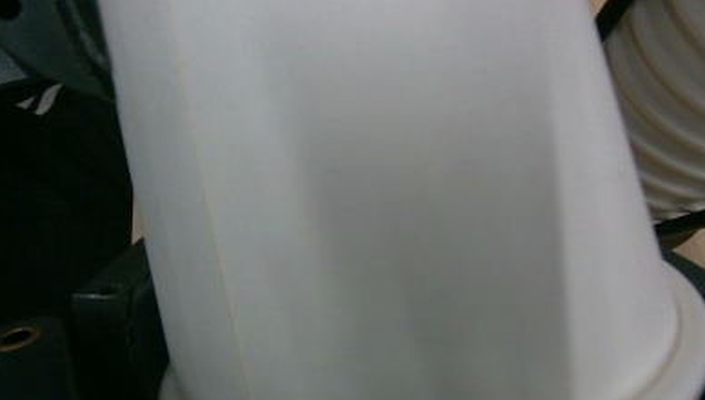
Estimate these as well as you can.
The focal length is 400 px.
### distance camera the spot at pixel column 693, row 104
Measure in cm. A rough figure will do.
11 centimeters

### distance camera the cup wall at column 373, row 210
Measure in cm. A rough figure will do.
5 centimeters

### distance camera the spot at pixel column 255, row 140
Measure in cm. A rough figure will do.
5 centimeters

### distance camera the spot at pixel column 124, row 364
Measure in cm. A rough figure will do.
6 centimeters

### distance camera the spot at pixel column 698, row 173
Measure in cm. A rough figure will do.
12 centimeters

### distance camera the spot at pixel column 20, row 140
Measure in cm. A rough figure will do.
23 centimeters

